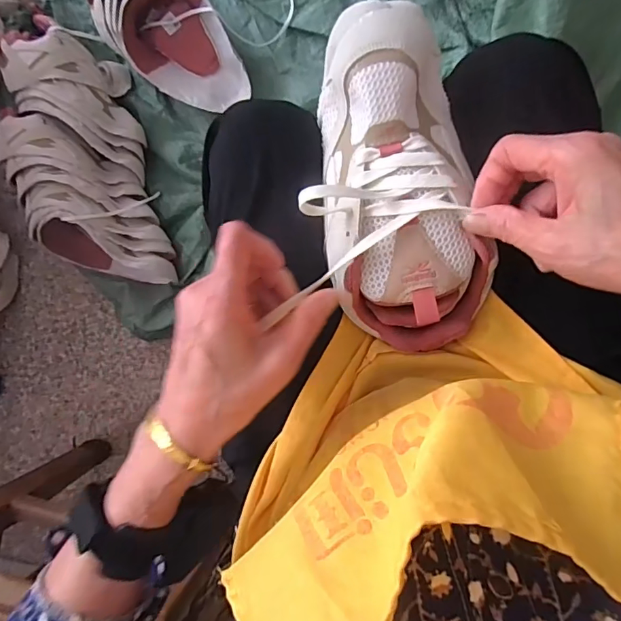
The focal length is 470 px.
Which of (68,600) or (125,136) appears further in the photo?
(125,136)

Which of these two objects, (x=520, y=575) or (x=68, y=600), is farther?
(x=68, y=600)

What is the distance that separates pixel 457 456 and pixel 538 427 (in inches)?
3.04

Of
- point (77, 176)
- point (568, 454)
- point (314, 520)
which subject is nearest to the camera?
point (568, 454)

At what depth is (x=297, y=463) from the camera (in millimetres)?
352

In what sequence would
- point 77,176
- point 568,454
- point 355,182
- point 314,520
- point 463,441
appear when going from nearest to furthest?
1. point 463,441
2. point 568,454
3. point 314,520
4. point 355,182
5. point 77,176

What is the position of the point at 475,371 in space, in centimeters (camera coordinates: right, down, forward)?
(12.5, 4.6, 35.3)

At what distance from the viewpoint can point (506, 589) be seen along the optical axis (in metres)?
0.208

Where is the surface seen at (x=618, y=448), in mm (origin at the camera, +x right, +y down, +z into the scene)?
(155, 69, 234)

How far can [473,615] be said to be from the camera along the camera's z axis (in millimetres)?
201

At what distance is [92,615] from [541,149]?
366mm

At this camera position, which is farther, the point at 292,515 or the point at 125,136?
the point at 125,136

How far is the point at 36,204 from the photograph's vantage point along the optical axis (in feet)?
2.478

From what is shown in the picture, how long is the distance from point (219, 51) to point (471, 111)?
1.954 ft

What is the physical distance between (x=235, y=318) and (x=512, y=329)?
204mm

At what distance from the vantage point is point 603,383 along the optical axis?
32.2cm

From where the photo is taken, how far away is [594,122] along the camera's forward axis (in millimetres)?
345

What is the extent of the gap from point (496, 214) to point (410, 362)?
0.131m

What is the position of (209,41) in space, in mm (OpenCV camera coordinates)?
(-168, -456, 784)

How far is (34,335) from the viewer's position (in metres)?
0.917

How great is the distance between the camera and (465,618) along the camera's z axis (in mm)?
204

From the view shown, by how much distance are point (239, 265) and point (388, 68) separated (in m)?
0.163

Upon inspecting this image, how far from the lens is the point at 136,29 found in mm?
795
